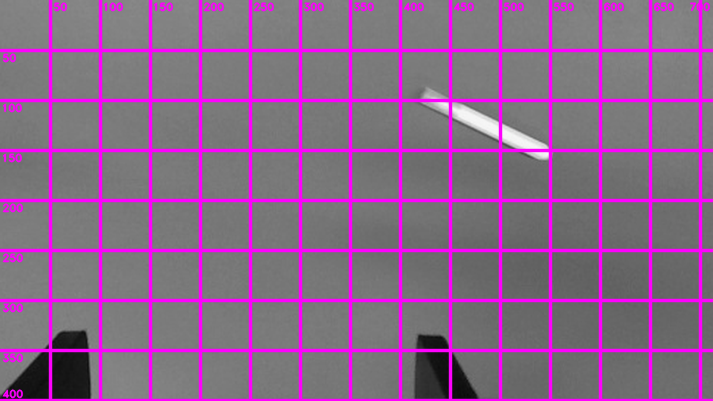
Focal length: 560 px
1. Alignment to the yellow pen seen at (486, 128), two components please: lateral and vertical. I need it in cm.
19.2 centimetres right, 3.5 centimetres up
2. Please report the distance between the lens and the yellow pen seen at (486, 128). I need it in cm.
~51.6 centimetres
